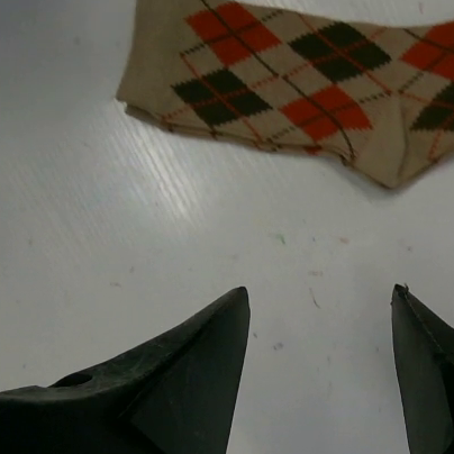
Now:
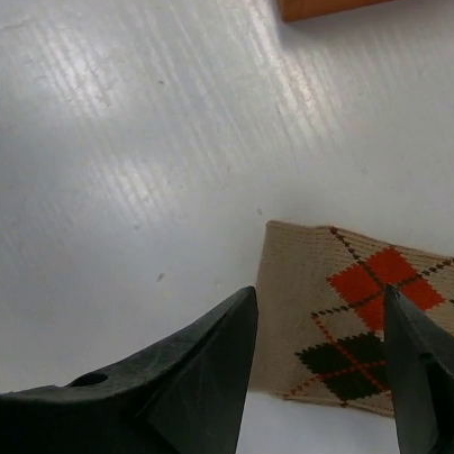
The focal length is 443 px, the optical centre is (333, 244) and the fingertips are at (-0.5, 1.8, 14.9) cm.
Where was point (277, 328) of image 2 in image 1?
[154, 64]
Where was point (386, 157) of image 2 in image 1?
out of view
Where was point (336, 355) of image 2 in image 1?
[202, 89]
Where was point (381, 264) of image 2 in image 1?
[227, 12]
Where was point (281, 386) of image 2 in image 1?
[159, 108]
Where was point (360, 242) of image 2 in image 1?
out of view
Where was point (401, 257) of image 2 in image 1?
[243, 9]
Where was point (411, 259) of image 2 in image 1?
[251, 9]
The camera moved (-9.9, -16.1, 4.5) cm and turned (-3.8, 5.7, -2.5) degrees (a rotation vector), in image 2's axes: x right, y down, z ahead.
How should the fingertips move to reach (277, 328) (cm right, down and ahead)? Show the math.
Same point in image 1: (154, 64)
Lens distortion: small
Without the rotation = (154, 64) rotated by (3.8, -5.7, 2.5) degrees = (103, 10)
Disparity in y = 10 - 328 = -318 px
Pixels from centre = 10 - 244 = -234 px
Depth = (focal length · move down - pixels from centre · move ahead) / disparity = (443 · (-16.1) - (-234) · 4.5) / (-318) = (-7132.3 - (-1053)) / (-318) = -6079.3 / (-318) = 19.1 cm
Right of the camera = (x - centre x) · depth / focal length = (277 - 333) · 19.1 / 443 = -2.4 cm
Down from the camera = (y - centre y) · depth / focal length = (328 - 244) · 19.1 / 443 = 3.6 cm
Offset = (right, down, depth) - fingertips = (-2.4, 3.6, 19.1) - (-0.5, 1.8, 14.9) = (-1.9, 1.8, 4.2) cm
Between the fingers? no
